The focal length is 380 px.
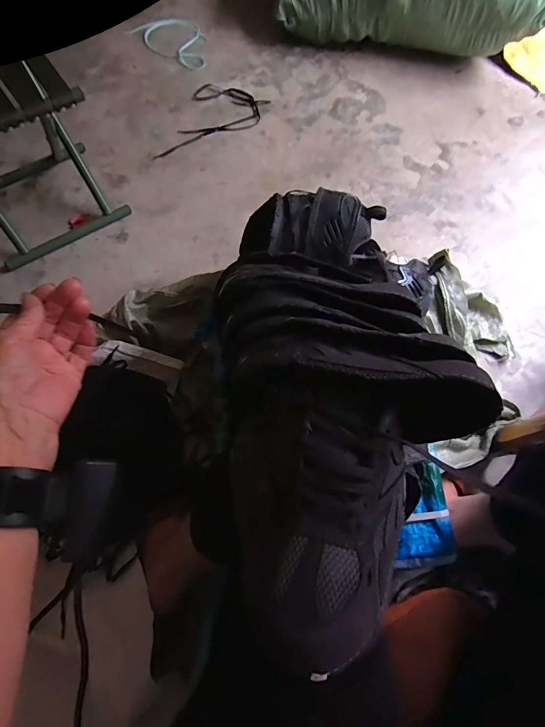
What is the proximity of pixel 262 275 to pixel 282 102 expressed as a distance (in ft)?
3.210

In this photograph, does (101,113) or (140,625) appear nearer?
(140,625)

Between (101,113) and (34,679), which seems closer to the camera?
(34,679)

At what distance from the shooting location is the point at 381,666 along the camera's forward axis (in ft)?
1.009

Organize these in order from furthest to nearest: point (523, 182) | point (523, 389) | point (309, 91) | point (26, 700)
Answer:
point (309, 91), point (523, 182), point (523, 389), point (26, 700)

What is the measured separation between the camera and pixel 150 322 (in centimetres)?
73.3

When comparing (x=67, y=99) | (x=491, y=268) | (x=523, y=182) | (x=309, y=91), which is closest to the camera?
(x=67, y=99)

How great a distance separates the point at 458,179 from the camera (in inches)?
41.89

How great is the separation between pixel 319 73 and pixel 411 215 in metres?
0.580

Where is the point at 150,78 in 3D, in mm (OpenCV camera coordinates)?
(-364, -851, 1139)

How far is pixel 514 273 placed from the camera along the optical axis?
94.7 cm

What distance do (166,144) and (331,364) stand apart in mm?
1001

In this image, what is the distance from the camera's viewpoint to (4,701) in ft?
0.680

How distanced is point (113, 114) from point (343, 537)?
4.185 feet

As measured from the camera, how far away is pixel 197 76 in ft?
3.810

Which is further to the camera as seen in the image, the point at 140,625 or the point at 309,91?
the point at 309,91

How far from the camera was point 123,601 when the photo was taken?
559mm

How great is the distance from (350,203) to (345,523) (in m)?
0.415

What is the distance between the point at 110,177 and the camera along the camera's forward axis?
0.972 m

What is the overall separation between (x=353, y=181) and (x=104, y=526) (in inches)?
38.60

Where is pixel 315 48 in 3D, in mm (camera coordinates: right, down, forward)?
(139, -1021, 1239)

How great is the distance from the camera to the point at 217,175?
100.8 centimetres

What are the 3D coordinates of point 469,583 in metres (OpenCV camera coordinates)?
(0.316, 0.353, 0.614)
